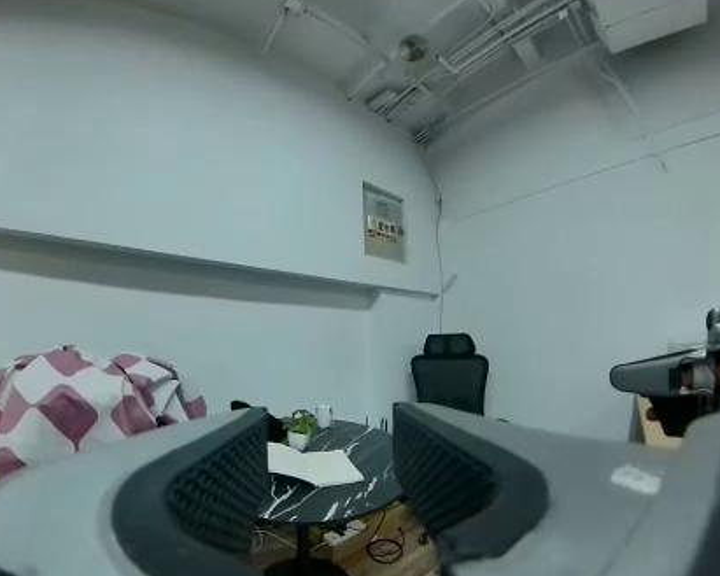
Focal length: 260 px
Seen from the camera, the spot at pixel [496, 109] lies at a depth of 1.9 metres.
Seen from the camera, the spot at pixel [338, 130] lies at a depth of 1.7 metres.
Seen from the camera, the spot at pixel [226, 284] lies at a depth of 1.2 metres.
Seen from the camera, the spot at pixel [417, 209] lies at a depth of 2.2 metres.
